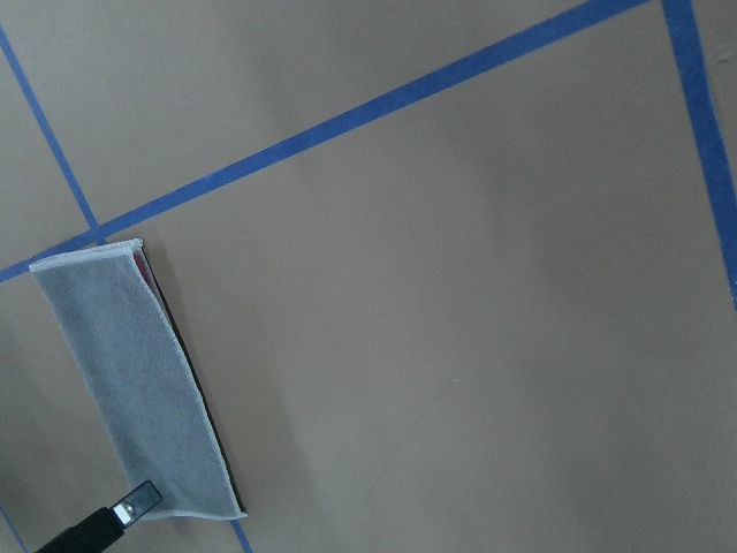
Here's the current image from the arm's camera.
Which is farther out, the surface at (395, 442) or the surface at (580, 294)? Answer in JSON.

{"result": "surface at (395, 442)"}

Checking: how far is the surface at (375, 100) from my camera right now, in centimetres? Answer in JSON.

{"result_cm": 28.4}

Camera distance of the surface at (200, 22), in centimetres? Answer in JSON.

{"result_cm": 31.2}

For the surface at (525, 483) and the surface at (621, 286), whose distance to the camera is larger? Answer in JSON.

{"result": "surface at (525, 483)"}

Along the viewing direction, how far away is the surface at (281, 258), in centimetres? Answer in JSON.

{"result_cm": 34.4}

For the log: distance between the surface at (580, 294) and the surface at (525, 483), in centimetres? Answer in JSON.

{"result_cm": 12.9}

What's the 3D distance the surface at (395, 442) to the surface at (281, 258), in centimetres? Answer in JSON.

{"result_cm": 14.4}

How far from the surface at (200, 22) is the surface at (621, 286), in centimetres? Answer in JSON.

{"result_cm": 27.6}

